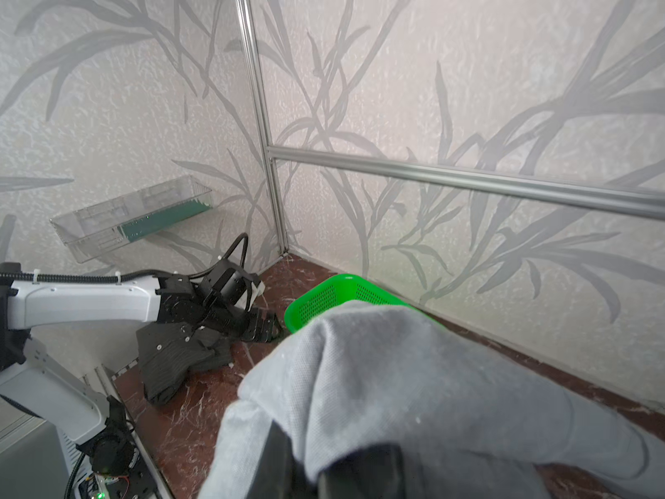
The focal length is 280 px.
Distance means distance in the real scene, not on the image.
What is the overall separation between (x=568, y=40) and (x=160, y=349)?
1.021m

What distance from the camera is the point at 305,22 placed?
72.7 centimetres

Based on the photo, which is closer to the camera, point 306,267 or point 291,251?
point 306,267

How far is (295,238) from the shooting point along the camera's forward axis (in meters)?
1.156

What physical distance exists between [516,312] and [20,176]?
116.3 centimetres

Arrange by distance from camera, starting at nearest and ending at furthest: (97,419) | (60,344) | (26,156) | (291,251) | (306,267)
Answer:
1. (97,419)
2. (26,156)
3. (60,344)
4. (306,267)
5. (291,251)

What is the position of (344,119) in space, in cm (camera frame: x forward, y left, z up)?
(79.0, -2.8, 33.8)

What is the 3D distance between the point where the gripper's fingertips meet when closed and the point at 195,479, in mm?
624

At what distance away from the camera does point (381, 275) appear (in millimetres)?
964

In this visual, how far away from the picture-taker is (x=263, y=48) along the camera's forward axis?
33.07 inches

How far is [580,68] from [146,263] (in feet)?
3.392

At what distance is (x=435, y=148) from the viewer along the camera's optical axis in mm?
686

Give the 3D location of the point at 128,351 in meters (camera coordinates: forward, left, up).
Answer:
(0.790, 0.628, -0.292)

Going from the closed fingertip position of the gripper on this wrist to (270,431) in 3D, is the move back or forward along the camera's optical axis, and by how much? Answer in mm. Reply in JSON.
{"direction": "back", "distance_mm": 18}

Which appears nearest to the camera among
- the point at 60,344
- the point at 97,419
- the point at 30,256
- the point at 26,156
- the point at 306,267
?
the point at 97,419

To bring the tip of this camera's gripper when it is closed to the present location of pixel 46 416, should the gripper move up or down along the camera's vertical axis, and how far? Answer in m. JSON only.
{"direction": "down", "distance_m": 0.193}

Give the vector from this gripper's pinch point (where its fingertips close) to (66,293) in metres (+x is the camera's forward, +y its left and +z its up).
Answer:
(0.253, 0.355, -0.006)

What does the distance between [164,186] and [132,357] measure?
1.660 feet

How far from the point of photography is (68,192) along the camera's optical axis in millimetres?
589

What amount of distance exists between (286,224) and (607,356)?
3.158 feet

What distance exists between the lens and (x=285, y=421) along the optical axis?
0.248 ft

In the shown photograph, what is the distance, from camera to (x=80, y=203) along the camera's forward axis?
0.613 meters

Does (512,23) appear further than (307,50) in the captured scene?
No

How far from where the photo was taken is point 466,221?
721 millimetres

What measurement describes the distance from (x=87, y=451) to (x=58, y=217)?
1.567ft

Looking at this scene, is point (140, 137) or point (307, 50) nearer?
point (140, 137)

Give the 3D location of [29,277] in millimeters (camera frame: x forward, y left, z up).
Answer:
(337, 415, -35)
